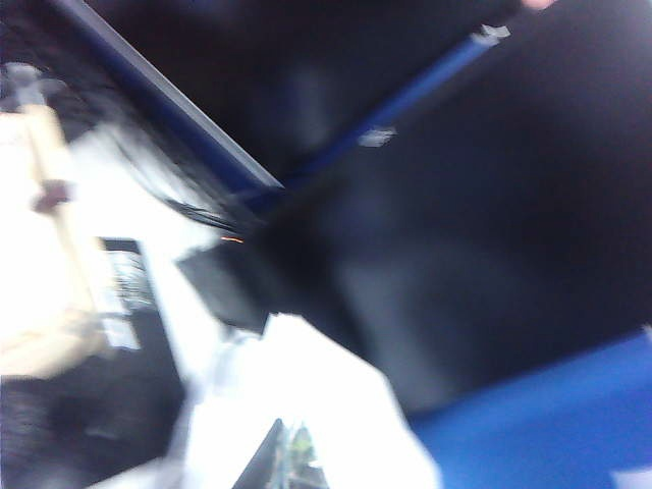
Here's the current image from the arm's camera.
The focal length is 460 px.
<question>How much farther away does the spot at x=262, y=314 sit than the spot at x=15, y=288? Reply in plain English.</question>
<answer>32.1 cm more distance.</answer>
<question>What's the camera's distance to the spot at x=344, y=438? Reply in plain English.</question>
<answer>The spot at x=344, y=438 sits about 49.1 cm away.</answer>
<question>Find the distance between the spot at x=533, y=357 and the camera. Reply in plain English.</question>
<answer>That's 51.1 cm.</answer>
